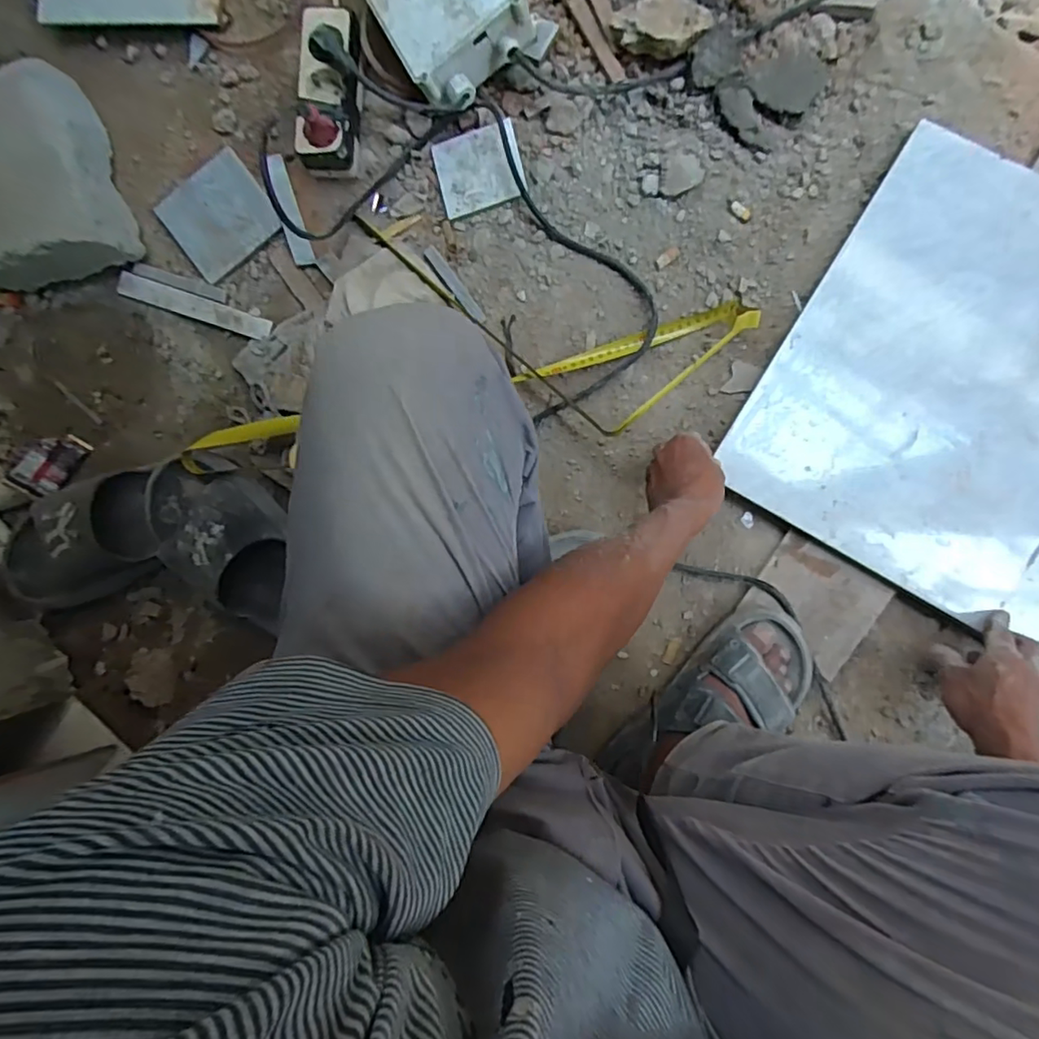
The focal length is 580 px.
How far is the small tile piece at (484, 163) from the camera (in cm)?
62.2
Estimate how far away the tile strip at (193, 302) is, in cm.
66.4
